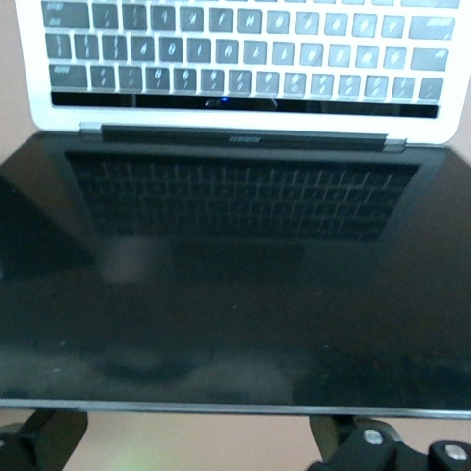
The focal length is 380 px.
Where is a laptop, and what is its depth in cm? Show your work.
Pixel: (245, 73)
Opposite edges: (26, 73), (470, 73)
Size in the image = 470 - 26 = 444 px
Actual size ≈ 30.2 cm
Depth = focal length * actual size / size in the image = 380 * 30.2 / 444 = 25.8 cm
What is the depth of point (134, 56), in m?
0.253
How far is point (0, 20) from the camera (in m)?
0.251
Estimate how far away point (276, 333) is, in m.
0.136
